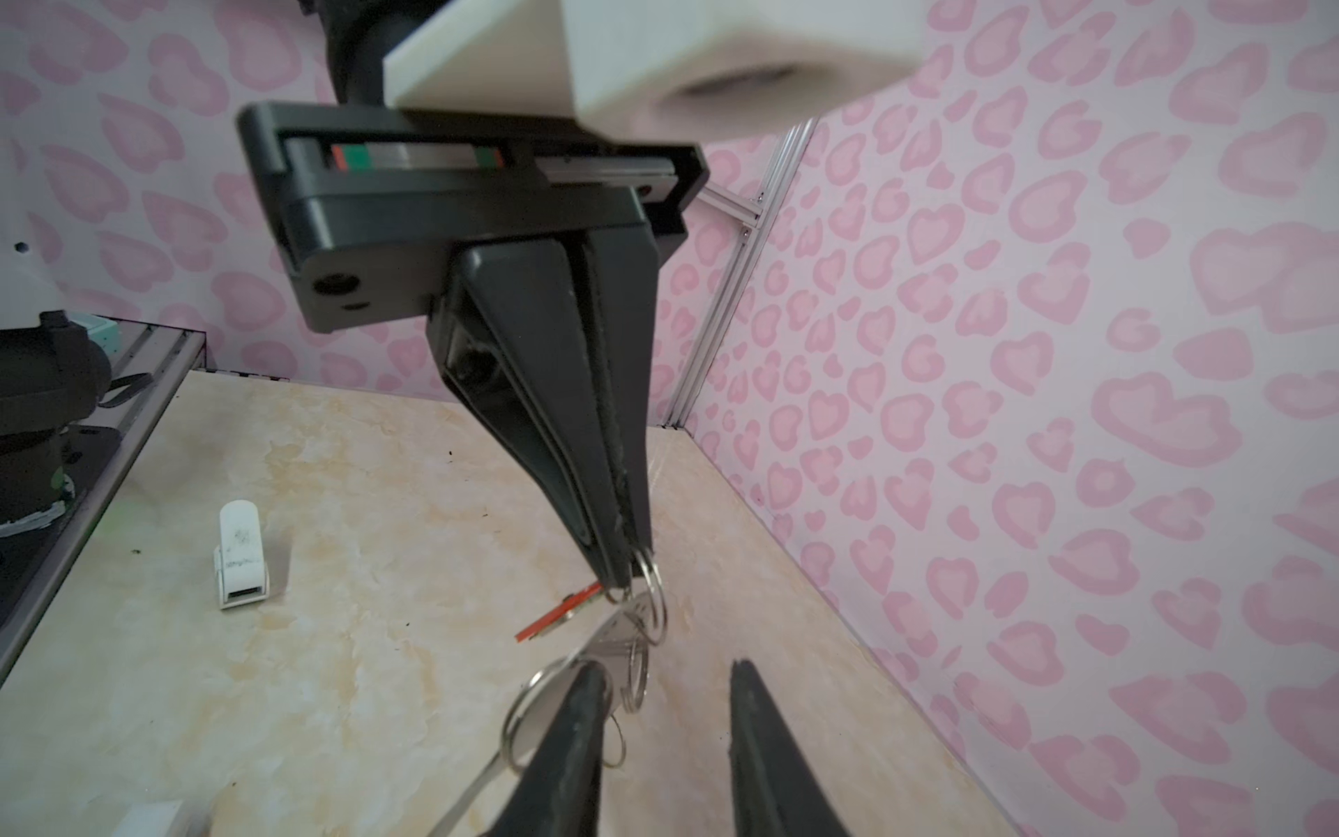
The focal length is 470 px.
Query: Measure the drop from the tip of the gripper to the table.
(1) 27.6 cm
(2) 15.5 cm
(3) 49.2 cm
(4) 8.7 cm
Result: (1) 27.6 cm
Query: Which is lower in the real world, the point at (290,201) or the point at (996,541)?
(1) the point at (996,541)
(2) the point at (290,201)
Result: (1) the point at (996,541)
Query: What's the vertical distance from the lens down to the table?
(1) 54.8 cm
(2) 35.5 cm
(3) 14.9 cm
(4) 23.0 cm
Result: (2) 35.5 cm
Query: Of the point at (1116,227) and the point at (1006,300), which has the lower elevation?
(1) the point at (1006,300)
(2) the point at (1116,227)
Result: (1) the point at (1006,300)
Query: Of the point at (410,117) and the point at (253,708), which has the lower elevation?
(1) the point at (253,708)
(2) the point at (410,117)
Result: (1) the point at (253,708)
